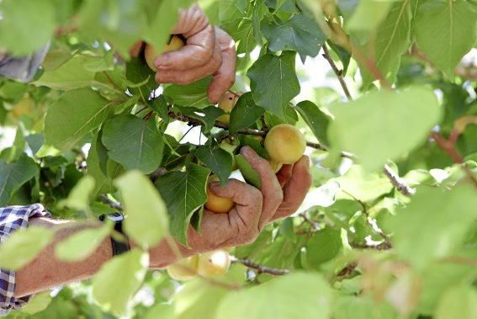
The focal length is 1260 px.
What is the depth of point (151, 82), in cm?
131.7
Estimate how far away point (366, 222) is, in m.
1.624
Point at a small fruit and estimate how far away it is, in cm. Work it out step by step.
Pixel: (284, 144)
Endpoints: (268, 132), (301, 156)
Size in the image = sqrt((301 - 268)^2 + (156 - 132)^2) = 41 px
Physical size: about 4.4 cm
Distance from the camera = focal length * physical size / size in the image = 1260 * 4.4 / 41 = 135.2 cm
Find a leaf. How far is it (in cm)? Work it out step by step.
Pixel: (386, 120)
Endpoints: (331, 141), (439, 107)
Size in the image = sqrt((439 - 331)^2 + (141 - 107)^2) = 113 px
Physical size: about 7.6 cm
Distance from the camera = focal length * physical size / size in the image = 1260 * 7.6 / 113 = 84.7 cm
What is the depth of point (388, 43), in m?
1.255
